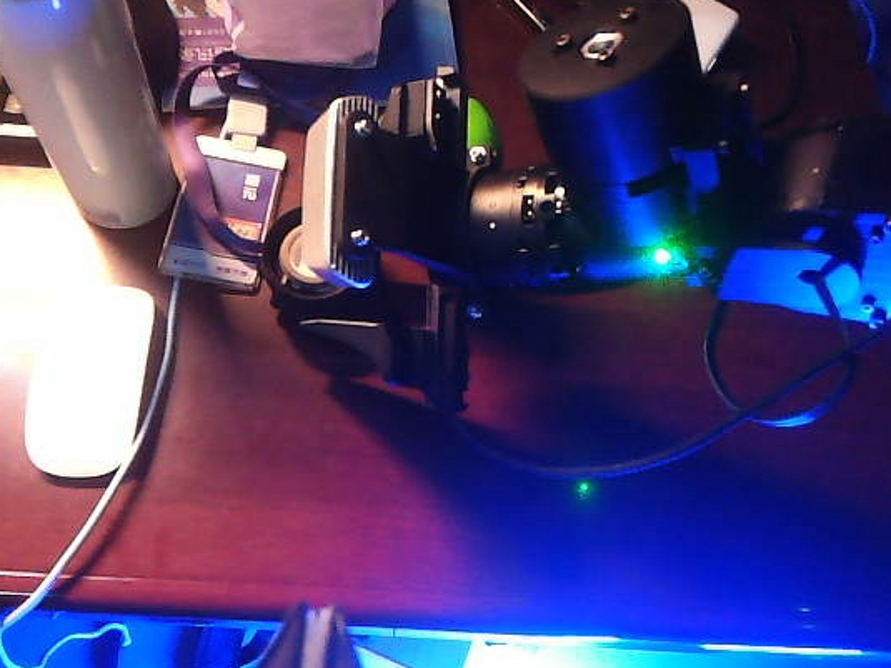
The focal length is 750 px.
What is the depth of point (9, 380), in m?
0.42
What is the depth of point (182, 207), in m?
0.47
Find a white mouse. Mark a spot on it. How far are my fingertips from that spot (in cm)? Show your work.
Where the fingertips would meet: pixel (316, 618), depth ≈ 9.5 cm
White mouse: pixel (85, 387), depth ≈ 41.6 cm
Forward = object depth - fingertip depth = 41.6 - 9.5 = 32.1 cm
Right of the fingertips ≈ -15.8 cm
Down from the fingertips ≈ 0.2 cm
Straight-line distance = sqrt(forward^2 + right^2 + down^2) = sqrt(32.1^2 + (-15.8)^2 + 0.2^2) = 35.8 cm
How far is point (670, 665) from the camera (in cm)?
102.6
